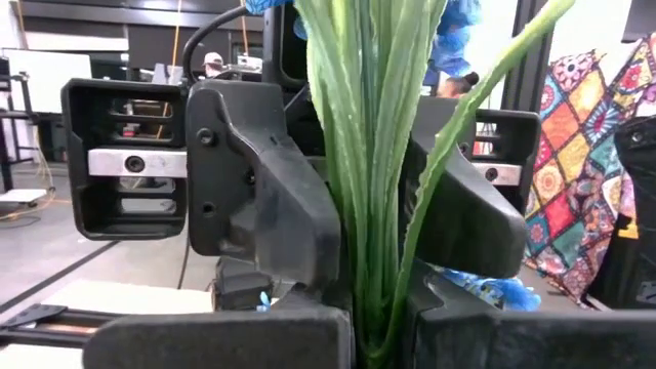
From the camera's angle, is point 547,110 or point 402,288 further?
point 547,110

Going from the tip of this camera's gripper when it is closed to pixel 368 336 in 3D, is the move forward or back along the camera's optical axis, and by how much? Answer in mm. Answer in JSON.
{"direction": "back", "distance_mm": 29}

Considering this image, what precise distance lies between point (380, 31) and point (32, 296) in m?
2.72

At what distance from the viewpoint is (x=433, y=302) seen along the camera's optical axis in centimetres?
6.0

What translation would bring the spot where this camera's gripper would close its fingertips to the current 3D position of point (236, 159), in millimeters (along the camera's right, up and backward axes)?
(-47, 30, -19)

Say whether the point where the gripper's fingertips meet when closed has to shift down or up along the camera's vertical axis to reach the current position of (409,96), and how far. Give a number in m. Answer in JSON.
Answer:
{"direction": "up", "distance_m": 0.042}

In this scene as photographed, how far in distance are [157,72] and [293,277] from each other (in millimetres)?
5101

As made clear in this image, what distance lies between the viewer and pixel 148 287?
2.274 feet

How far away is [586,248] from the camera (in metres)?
2.37

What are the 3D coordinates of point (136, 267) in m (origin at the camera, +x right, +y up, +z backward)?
(-1.443, -0.588, -2.444)

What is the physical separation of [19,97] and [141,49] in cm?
168.5

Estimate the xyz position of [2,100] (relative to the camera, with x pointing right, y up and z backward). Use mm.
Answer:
(-3151, 831, -3157)

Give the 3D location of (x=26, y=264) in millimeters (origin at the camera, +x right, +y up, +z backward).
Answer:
(-2172, -550, -2338)

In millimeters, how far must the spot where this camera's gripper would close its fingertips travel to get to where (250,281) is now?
409

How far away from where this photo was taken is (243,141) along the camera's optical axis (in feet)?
0.37

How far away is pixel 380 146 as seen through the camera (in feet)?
0.28

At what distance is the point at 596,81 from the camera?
2.41m

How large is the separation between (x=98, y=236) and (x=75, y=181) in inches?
0.99

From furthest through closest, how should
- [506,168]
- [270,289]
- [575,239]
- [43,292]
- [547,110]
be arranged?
[547,110], [575,239], [43,292], [270,289], [506,168]

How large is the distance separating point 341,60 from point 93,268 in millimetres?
2922

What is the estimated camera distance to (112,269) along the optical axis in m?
2.40

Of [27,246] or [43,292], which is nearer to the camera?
[43,292]

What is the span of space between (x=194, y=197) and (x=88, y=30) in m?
5.74

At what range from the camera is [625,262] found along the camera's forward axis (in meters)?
2.10

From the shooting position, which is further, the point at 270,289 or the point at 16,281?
the point at 16,281

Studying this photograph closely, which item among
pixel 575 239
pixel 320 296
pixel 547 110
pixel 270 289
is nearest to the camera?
pixel 320 296

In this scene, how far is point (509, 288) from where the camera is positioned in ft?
0.81
